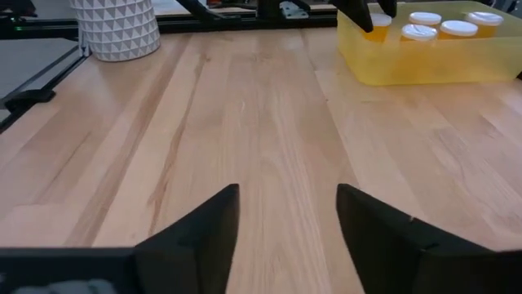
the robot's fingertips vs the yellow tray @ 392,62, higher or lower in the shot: lower
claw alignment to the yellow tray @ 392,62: 17 centimetres right / 4 centimetres up
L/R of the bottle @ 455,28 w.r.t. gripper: right
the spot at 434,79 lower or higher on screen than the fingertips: higher
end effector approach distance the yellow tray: 29 centimetres
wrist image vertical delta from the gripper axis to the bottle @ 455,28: 8 centimetres up
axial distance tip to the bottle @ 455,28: 31 centimetres
